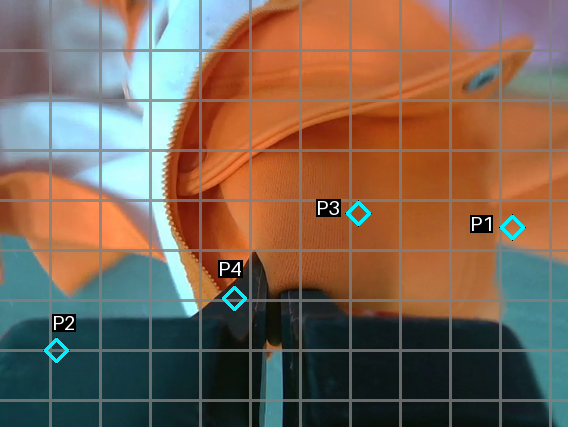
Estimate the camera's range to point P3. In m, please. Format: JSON {"result_m": 0.129}
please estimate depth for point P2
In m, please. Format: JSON {"result_m": 0.033}
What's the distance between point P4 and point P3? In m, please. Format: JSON {"result_m": 0.059}
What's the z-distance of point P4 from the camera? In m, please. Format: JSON {"result_m": 0.092}
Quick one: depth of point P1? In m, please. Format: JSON {"result_m": 0.288}
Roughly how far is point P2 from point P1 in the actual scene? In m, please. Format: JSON {"result_m": 0.329}
